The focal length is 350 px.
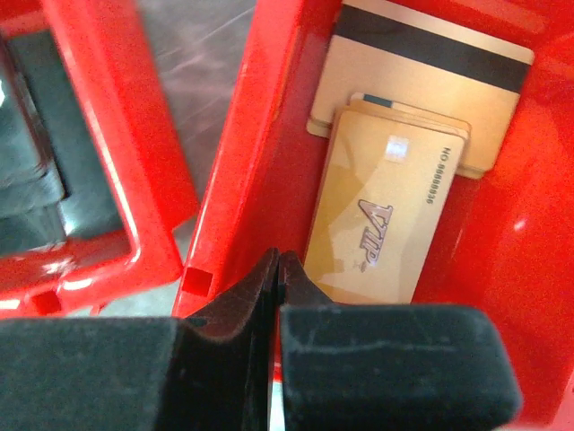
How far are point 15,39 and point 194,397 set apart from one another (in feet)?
0.559

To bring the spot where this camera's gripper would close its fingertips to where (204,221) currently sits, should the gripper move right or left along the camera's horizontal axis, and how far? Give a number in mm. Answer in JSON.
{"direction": "left", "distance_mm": 24}

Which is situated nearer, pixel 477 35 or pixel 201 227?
pixel 201 227

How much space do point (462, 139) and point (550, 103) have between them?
1.66 inches

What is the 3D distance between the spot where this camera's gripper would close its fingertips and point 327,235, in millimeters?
19

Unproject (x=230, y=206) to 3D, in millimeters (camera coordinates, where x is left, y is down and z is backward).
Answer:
(19, -2, -107)

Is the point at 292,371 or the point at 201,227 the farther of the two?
the point at 201,227

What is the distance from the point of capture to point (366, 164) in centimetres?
14.7

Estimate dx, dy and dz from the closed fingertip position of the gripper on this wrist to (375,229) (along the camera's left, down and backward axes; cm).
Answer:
(-3.8, -1.0, -0.3)

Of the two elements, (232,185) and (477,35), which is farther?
(477,35)

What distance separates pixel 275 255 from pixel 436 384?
108mm

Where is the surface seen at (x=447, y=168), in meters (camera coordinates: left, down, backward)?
(-0.065, -0.019, -0.148)

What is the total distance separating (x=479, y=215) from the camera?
0.166 meters

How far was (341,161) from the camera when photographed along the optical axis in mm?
147

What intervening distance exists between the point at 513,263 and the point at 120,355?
0.529 ft

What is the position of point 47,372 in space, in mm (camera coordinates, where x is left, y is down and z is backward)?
(22, 14, -31)

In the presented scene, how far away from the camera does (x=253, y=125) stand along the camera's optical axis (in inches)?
4.08

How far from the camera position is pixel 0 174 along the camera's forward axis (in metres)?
0.148

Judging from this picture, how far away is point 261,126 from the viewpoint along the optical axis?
0.104 m

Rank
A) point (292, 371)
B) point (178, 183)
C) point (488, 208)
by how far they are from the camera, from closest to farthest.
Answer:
1. point (292, 371)
2. point (178, 183)
3. point (488, 208)

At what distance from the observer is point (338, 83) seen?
0.149 m

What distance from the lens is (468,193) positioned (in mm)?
168

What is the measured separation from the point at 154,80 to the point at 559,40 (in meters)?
0.171

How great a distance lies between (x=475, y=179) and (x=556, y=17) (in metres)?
0.070

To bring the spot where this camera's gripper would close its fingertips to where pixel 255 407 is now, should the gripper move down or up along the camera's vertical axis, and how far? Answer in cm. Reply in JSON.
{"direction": "down", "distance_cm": 2.2}

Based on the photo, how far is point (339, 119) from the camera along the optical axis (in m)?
0.144

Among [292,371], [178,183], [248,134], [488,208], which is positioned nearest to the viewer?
[292,371]
